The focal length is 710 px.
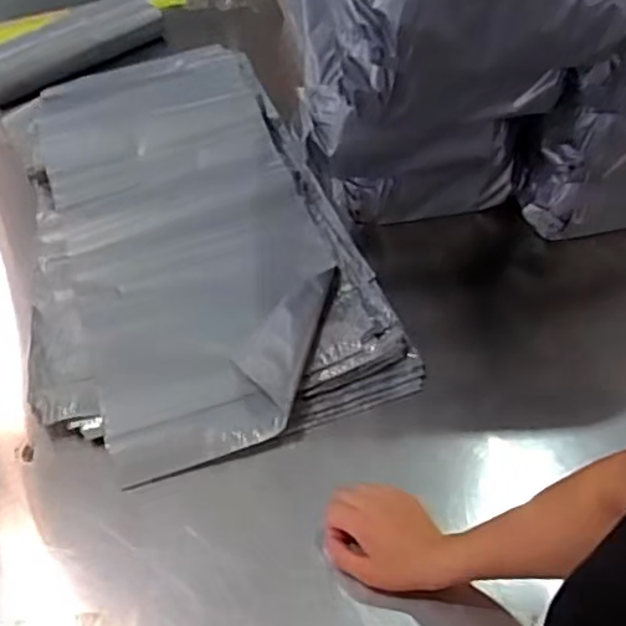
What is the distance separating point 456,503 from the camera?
71.9cm

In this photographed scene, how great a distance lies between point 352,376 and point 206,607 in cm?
28.8

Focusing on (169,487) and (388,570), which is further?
(169,487)

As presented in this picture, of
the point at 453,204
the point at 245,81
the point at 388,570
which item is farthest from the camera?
the point at 245,81

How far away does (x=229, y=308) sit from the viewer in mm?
846

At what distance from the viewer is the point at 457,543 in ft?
1.973

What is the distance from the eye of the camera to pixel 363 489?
67.5 centimetres

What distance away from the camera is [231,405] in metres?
0.771

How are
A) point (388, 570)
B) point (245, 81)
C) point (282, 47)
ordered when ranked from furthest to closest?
point (282, 47) → point (245, 81) → point (388, 570)

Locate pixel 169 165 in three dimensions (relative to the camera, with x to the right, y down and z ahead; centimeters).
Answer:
(-20.8, -21.3, 102.2)

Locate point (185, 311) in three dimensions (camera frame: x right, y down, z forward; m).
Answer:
(-0.155, -0.002, 0.856)

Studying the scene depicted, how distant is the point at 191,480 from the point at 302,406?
0.143 m

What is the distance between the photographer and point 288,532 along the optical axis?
27.52 inches

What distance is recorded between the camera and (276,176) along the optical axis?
1009 mm

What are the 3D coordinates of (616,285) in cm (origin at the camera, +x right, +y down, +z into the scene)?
(41.1, -3.7, 97.8)

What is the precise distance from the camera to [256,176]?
1.010 m

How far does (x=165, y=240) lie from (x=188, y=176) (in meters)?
0.124

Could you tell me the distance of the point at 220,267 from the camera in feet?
2.920

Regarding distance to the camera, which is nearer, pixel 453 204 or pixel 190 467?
pixel 190 467

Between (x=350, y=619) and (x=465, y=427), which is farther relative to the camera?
(x=465, y=427)

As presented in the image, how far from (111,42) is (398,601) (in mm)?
1104

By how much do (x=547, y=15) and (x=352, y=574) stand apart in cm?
51.2

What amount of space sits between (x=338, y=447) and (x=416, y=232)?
1.228 feet
